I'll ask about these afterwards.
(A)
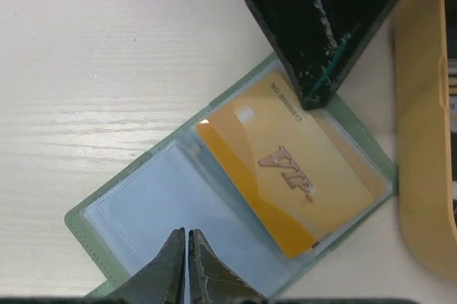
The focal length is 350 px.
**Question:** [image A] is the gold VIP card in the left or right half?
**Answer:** right

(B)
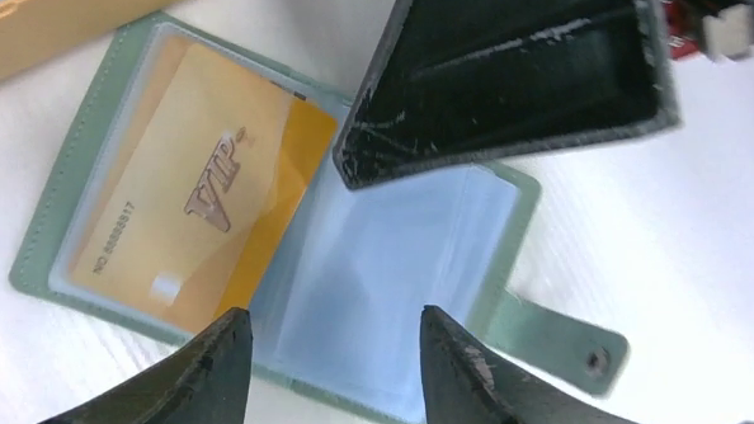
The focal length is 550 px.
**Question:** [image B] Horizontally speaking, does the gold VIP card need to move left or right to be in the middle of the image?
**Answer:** right

